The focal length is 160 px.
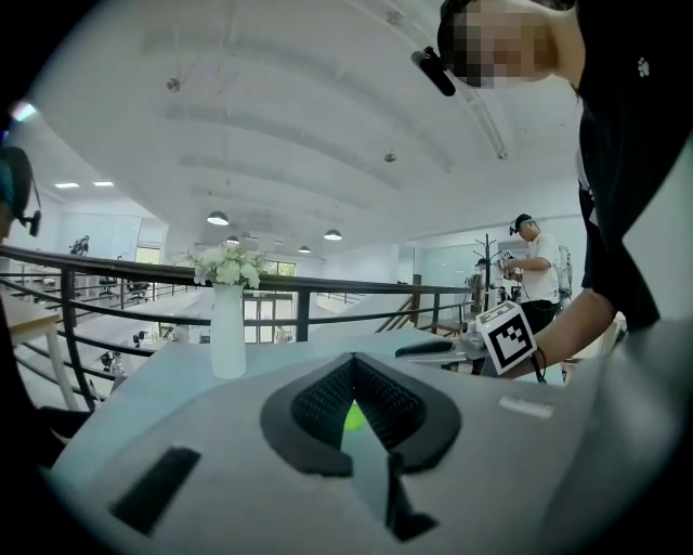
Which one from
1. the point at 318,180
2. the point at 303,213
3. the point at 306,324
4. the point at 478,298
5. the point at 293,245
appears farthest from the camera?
the point at 293,245

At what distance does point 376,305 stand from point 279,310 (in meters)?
5.812

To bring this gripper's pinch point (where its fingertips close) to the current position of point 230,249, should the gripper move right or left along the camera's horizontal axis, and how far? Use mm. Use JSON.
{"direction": "left", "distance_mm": 276}

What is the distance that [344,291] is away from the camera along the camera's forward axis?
3.225 ft

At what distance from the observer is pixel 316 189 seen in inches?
174.91

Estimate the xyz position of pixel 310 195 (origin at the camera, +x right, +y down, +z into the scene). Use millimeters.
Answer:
(-1302, -2475, 4717)

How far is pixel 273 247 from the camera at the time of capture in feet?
19.565

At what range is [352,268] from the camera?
566.7 cm

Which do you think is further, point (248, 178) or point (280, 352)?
point (248, 178)

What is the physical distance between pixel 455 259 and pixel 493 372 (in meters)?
5.365

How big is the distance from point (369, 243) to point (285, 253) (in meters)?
3.345

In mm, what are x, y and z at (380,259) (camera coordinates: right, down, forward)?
(903, -489, 5106)

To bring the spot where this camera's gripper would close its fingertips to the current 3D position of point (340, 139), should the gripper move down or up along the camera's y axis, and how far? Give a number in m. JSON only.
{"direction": "up", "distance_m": 2.822}

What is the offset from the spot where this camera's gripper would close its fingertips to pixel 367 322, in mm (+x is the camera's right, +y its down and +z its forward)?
(286, 846, 2907)

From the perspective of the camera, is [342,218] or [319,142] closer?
[319,142]

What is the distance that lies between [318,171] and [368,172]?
51.01 inches

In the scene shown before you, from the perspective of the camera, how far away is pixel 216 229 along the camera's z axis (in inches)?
196.14

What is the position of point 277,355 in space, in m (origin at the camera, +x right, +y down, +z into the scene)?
(-0.253, 0.272, 0.496)

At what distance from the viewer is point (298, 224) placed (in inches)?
240.07

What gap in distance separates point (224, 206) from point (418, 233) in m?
6.184

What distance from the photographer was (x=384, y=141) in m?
2.724

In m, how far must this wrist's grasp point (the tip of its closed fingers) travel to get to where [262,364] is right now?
0.463

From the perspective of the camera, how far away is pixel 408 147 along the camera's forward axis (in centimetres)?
278.8

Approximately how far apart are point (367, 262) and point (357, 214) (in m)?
1.955

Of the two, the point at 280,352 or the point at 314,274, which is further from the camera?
the point at 314,274

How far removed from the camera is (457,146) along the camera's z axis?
7.876ft

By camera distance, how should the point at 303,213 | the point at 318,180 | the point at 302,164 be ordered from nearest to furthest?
the point at 302,164, the point at 318,180, the point at 303,213
